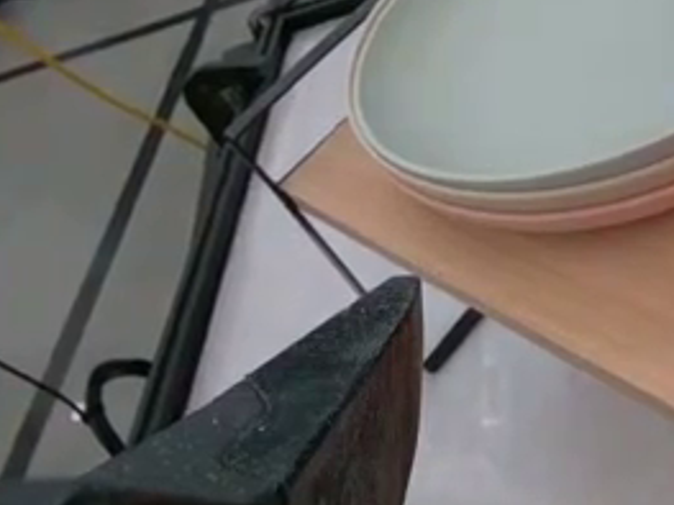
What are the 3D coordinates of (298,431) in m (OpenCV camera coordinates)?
(-0.003, 0.014, 0.069)

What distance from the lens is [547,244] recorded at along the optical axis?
272 millimetres

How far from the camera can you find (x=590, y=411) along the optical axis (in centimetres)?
39.1

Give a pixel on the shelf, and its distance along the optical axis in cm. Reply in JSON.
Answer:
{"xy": [631, 301], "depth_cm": 24.2}

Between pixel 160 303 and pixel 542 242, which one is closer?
pixel 542 242

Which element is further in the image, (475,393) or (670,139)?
(475,393)

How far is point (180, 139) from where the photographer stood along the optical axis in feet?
7.528

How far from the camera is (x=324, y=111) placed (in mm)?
651

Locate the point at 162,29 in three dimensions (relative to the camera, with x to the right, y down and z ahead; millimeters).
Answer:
(-544, -718, 2764)

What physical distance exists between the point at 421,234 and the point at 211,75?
436 millimetres

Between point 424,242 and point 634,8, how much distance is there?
0.125 m

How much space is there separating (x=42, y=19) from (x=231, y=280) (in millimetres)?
2994

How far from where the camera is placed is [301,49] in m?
0.719

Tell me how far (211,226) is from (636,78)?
1.224 feet

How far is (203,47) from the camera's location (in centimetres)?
256.6

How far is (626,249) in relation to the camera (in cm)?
25.4

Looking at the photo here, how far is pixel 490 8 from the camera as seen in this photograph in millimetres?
343
